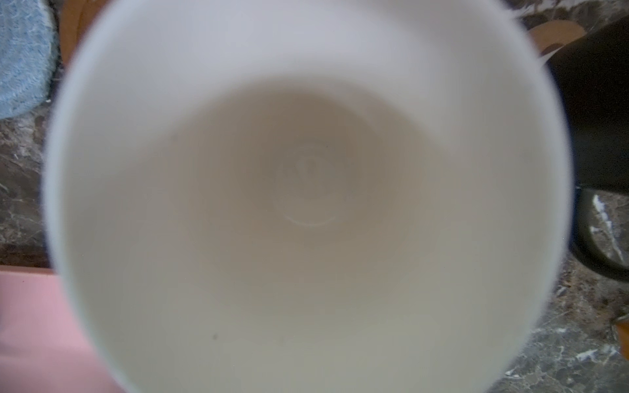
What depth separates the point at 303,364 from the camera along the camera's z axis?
0.203 ft

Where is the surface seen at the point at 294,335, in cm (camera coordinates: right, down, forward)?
(-0.6, 3.6, 6.1)

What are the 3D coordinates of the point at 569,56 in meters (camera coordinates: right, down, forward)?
(0.127, -0.065, 0.109)

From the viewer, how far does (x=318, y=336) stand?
66 millimetres

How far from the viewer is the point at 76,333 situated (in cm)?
18.3

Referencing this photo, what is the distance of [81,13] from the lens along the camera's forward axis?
0.133 m

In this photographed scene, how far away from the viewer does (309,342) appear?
0.065 metres

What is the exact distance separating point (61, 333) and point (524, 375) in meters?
0.422

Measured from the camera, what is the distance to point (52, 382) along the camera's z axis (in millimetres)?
192

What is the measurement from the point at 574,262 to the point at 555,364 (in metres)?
0.103

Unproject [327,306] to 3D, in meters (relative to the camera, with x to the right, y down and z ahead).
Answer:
(0.004, 0.032, 0.069)

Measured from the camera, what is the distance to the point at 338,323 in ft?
0.204

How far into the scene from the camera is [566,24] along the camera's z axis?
15.4 centimetres

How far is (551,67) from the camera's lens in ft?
0.379
